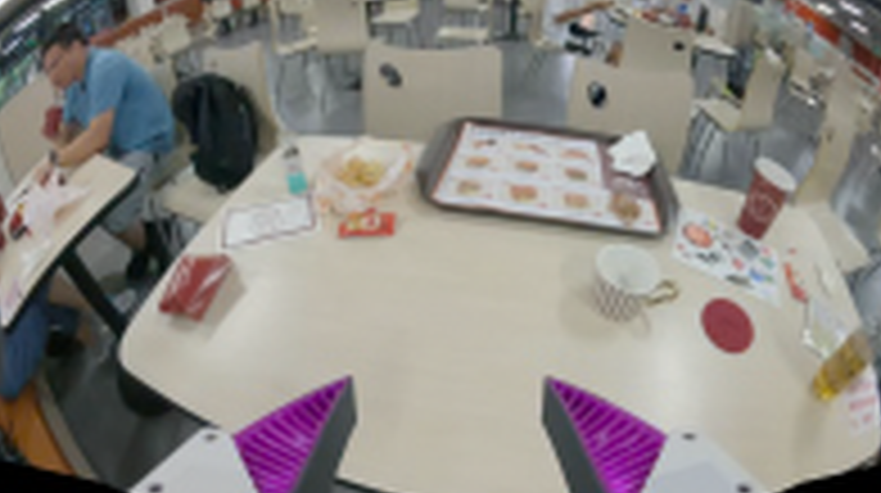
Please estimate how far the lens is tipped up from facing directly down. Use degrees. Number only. 45
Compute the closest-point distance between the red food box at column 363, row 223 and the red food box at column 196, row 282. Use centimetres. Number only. 16
